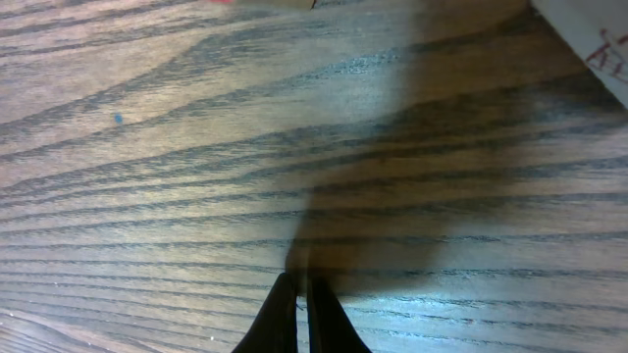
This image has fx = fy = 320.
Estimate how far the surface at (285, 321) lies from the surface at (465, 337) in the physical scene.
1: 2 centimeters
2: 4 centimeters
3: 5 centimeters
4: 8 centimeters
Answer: 3
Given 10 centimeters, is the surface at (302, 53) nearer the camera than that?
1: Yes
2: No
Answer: 1
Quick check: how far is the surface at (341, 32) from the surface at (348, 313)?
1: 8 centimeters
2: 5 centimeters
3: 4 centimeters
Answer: 1
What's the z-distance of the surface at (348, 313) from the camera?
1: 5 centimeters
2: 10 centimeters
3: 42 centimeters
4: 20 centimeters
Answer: 2
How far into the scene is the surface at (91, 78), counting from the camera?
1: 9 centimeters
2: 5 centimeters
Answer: 1
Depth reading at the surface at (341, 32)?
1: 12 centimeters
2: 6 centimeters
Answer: 2
